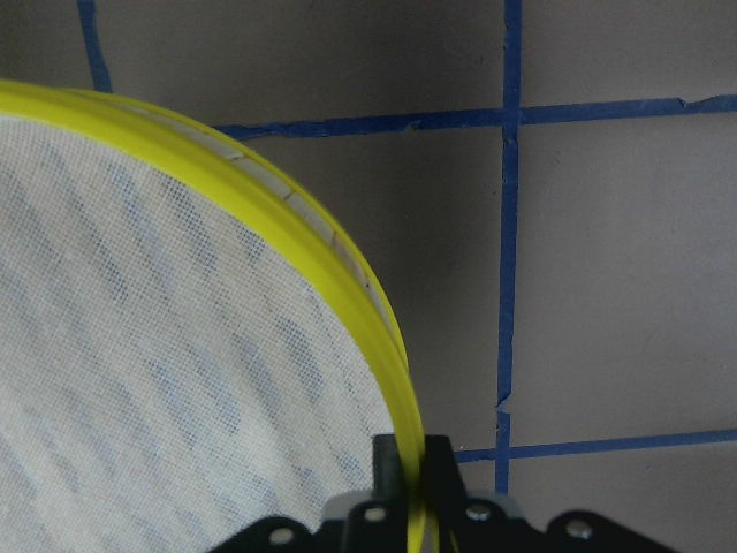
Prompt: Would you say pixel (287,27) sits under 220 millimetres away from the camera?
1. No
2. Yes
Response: 1

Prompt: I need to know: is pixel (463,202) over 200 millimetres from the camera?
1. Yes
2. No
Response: 1

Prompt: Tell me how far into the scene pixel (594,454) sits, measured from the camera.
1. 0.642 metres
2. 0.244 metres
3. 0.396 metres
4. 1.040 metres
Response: 3

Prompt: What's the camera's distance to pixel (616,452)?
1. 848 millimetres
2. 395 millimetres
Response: 2

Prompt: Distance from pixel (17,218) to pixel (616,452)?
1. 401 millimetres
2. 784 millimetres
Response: 1

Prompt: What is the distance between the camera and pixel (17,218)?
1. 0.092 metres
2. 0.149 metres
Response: 2

